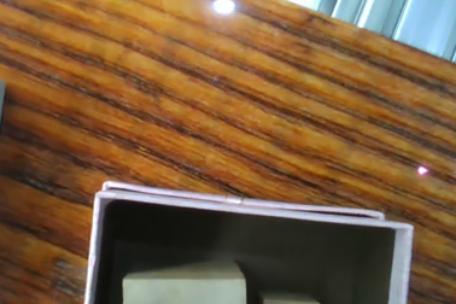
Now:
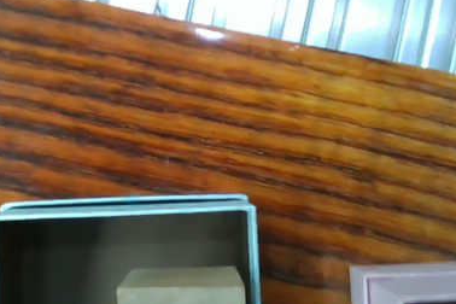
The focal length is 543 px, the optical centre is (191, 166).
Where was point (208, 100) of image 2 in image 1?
out of view
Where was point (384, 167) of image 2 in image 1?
[172, 81]
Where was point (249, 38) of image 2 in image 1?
out of view
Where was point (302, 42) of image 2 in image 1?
out of view
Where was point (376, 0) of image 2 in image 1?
out of view
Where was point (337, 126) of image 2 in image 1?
[128, 27]
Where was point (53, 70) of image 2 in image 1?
out of view
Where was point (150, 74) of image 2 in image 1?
out of view
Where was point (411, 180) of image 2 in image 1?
[201, 101]
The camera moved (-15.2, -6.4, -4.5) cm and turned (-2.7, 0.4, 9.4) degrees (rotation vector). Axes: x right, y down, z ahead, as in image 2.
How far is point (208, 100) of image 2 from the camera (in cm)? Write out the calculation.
Same point in image 1: out of view, so can't triangulate
Depth ≈ 36.5 cm
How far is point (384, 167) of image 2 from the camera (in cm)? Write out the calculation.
Same point in image 1: (172, 81)
Lens distortion: small
Without the rotation = (172, 81) rotated by (2.7, -0.4, -9.4) degrees = (152, 59)
Parallax in x = 152 - 384 = -232 px
Pixels from centre = 152 - 191 = -39 px
Depth = (focal length · move right - pixels from centre · move ahead) / parallax = (543 · (-15.2) - (-39) · (-4.5)) / (-232) = (-8253.6 - 175.5) / (-232) = -8429.1 / (-232) = 36.3 cm
